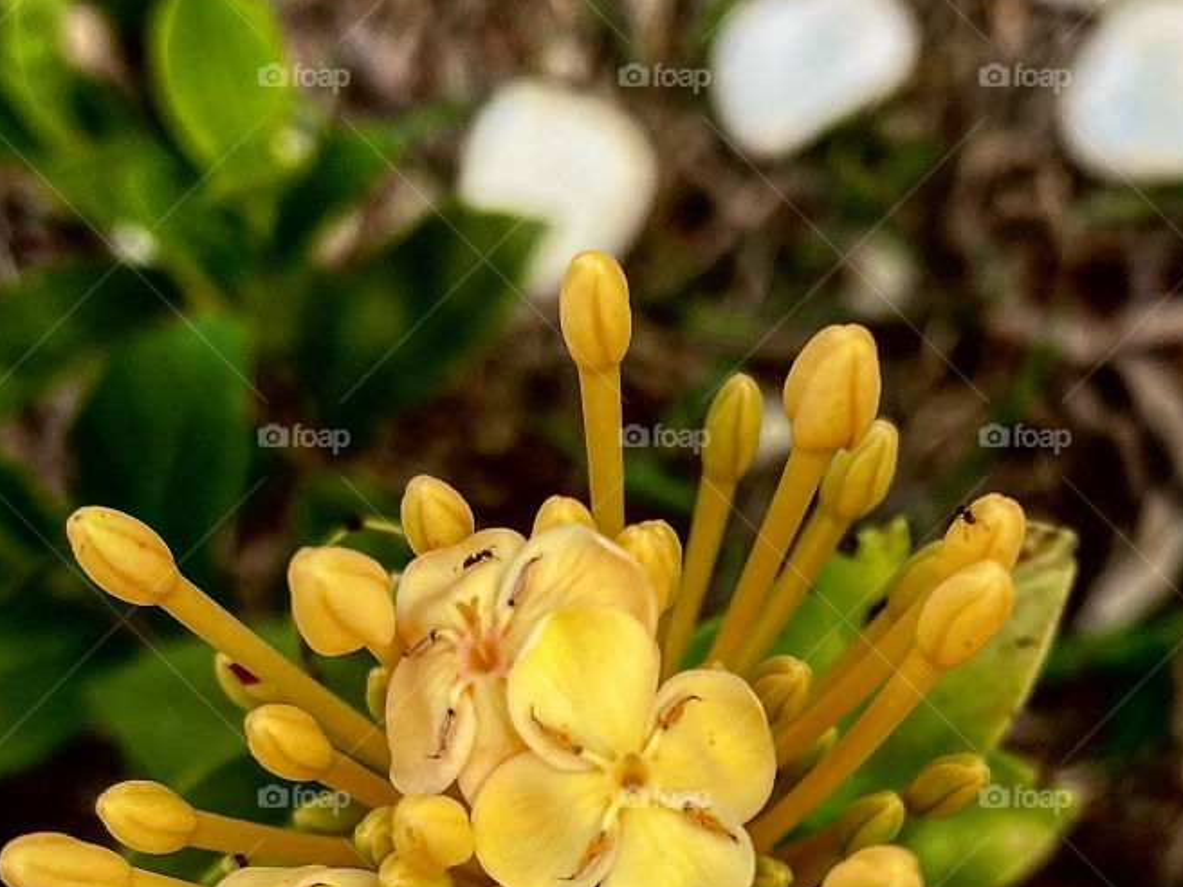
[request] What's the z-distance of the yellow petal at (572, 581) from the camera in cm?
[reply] The depth of the yellow petal at (572, 581) is 20.0 centimetres.
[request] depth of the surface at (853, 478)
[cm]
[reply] The picture puts the surface at (853, 478) at a depth of 22.2 centimetres.
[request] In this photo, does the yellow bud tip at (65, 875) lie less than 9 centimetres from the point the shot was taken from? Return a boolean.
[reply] False
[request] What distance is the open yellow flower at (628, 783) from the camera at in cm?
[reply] The camera is separated from the open yellow flower at (628, 783) by 20.4 centimetres.
